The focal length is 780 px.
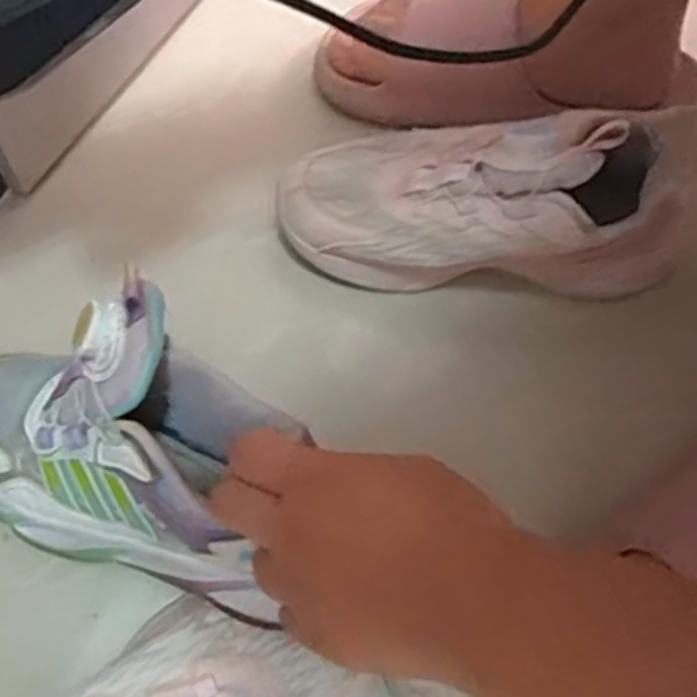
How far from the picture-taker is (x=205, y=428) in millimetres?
400

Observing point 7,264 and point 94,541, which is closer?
point 94,541

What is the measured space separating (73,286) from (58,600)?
20.2cm

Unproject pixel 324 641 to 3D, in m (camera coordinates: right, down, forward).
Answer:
(-0.010, 0.110, 0.291)

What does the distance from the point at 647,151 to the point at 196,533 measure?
332mm

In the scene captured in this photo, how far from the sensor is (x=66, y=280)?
0.497m

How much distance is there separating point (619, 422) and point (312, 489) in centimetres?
27.5

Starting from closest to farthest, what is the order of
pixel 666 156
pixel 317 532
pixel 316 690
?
1. pixel 317 532
2. pixel 316 690
3. pixel 666 156

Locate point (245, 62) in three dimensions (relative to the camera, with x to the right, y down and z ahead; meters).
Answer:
(-0.076, -0.204, 0.557)

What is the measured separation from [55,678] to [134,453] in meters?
0.152

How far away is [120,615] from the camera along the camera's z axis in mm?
408

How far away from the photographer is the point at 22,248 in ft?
1.636

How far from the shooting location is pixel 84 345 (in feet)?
1.109

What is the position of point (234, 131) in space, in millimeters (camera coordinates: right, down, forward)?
(-83, -153, 550)

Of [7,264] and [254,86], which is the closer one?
[7,264]

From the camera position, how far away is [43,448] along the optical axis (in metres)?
0.372

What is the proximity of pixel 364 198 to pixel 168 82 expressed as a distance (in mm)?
181

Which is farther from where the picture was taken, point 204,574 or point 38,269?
point 38,269

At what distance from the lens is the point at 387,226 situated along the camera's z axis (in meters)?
0.471

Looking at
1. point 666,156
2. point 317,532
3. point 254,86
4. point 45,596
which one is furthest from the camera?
point 254,86

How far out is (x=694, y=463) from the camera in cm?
49.7

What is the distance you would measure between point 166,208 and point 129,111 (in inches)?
3.01

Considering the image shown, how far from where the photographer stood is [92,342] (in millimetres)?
338
